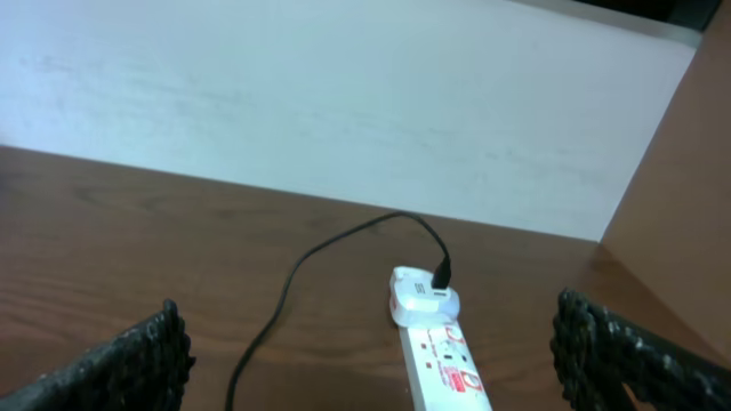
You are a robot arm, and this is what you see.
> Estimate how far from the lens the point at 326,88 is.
Somewhere near 565 millimeters.
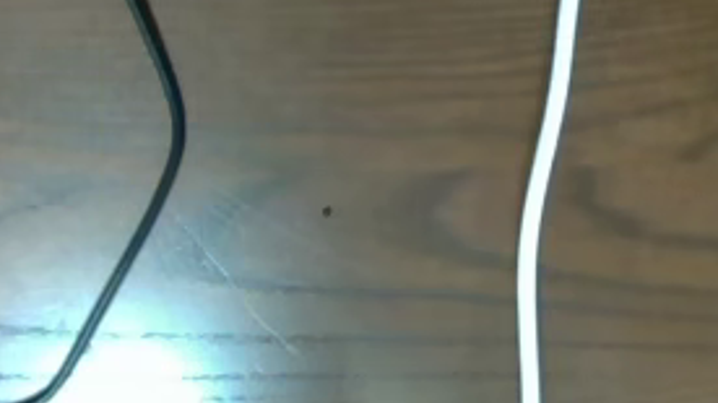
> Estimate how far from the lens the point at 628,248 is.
Somewhere near 372 millimeters.
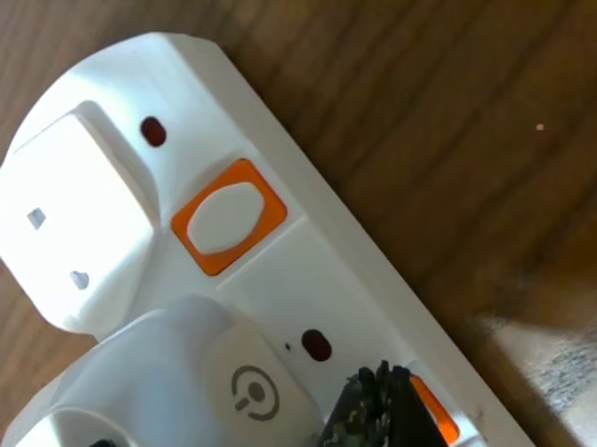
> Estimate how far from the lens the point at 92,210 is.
Somewhere near 115 millimeters.
